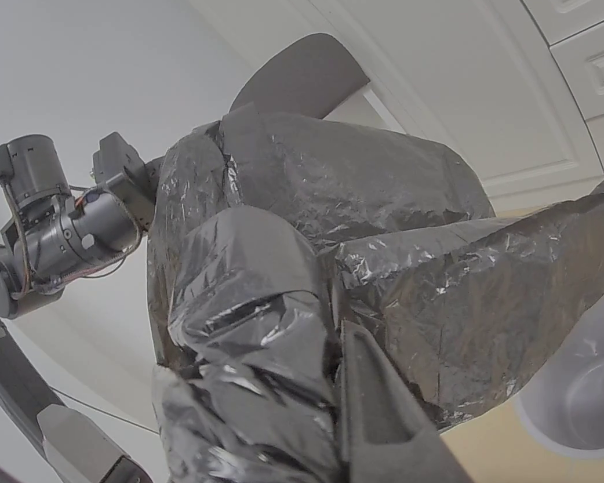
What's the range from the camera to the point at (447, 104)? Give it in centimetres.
63.3 centimetres
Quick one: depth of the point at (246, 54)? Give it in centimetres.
90.3 centimetres
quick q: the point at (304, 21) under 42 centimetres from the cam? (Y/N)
N
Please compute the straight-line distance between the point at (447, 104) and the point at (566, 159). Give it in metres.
0.331 metres
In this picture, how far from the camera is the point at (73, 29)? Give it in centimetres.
73.7 centimetres
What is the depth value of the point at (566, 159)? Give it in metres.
0.544 metres
